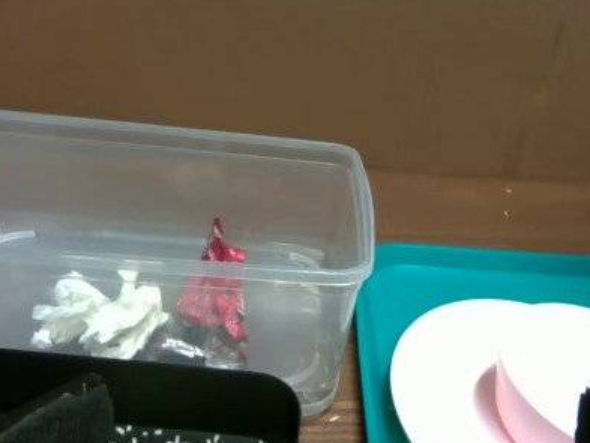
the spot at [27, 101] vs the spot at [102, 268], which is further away The spot at [27, 101] is the farther one.
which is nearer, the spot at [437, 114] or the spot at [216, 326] Looks like the spot at [216, 326].
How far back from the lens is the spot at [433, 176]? I'd estimate 61.7 cm.
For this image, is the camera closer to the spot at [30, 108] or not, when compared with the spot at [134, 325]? no
